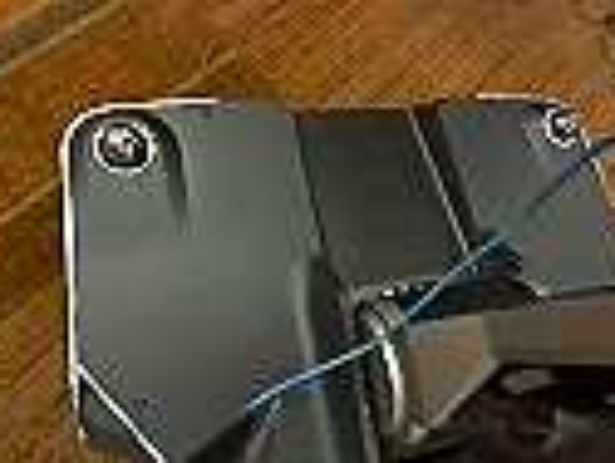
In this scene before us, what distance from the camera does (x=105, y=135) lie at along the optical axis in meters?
0.42

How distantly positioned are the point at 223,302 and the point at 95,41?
0.56 m

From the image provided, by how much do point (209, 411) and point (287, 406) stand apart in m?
0.07

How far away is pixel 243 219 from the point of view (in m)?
0.44

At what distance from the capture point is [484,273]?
50.9 cm

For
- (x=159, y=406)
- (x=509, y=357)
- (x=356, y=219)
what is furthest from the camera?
(x=356, y=219)

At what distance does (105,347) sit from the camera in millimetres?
384

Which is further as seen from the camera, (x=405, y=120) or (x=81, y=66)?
(x=81, y=66)

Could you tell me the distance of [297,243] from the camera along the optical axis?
0.44m

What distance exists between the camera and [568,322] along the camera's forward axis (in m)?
0.24

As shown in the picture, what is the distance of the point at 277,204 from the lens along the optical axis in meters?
0.45

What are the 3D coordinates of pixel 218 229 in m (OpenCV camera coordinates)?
(-0.083, -0.002, 0.430)

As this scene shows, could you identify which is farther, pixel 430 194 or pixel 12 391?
pixel 12 391

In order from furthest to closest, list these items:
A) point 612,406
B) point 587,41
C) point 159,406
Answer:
point 587,41
point 159,406
point 612,406

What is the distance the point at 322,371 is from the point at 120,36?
64.7 cm

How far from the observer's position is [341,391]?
1.263ft

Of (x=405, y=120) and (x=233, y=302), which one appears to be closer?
(x=233, y=302)

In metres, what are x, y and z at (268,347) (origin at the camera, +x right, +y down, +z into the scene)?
(-0.034, 0.104, 0.403)

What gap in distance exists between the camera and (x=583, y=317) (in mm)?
229

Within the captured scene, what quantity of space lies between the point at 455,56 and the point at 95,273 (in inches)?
32.69

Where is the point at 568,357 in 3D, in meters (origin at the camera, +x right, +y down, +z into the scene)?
(0.142, 0.068, 0.232)

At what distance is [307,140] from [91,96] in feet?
1.33

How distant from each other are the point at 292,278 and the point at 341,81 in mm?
528
